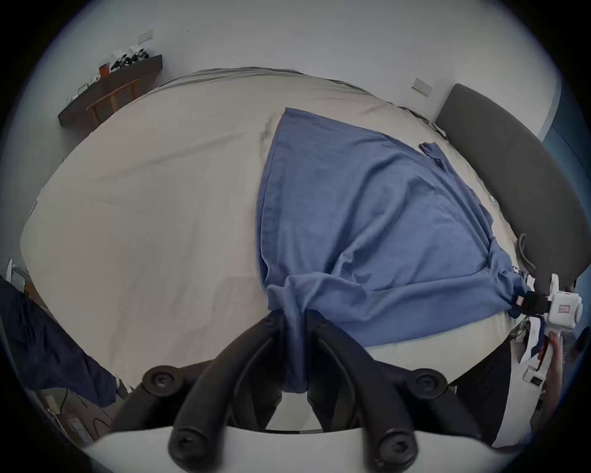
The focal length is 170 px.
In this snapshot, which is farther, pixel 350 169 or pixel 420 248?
pixel 350 169

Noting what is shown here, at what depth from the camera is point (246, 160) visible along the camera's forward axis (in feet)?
0.75

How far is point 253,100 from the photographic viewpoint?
1.261ft

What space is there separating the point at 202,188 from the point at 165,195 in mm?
50

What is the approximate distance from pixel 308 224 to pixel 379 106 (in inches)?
36.10

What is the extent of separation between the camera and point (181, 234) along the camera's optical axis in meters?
0.15

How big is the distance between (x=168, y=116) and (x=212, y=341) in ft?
1.66

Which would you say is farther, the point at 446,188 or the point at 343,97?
the point at 343,97

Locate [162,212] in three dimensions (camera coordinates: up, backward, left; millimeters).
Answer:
(28, -162, 152)

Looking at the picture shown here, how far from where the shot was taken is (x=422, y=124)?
79.9cm

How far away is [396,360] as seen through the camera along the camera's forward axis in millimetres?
137

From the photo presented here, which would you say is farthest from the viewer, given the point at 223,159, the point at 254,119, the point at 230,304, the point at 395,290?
the point at 254,119

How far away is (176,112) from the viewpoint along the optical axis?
31.1 centimetres

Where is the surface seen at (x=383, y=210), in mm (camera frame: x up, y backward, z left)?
(37, -222, -122)

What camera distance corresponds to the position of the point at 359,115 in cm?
45.9

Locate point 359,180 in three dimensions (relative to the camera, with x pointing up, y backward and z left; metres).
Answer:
(0.087, -0.247, -0.097)

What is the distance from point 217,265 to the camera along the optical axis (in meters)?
0.15

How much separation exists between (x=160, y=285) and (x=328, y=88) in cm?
99.6

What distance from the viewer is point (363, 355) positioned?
6.1cm

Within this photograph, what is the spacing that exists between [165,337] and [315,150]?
1.056 ft

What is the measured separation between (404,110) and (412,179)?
125.0cm

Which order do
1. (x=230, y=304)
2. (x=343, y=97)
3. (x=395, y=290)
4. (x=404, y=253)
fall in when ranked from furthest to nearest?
1. (x=343, y=97)
2. (x=404, y=253)
3. (x=395, y=290)
4. (x=230, y=304)

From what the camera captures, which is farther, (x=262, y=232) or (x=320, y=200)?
(x=320, y=200)
